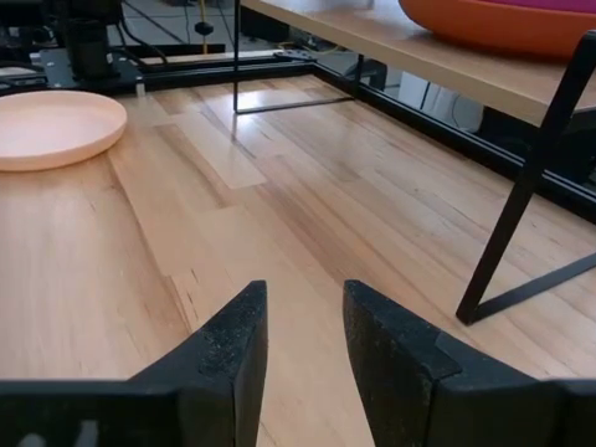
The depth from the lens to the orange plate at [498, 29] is 23.8 centimeters.
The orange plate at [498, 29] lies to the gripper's right.
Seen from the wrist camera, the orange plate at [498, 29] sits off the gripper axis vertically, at 8.2 centimeters up.
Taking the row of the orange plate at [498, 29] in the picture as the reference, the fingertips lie below it.
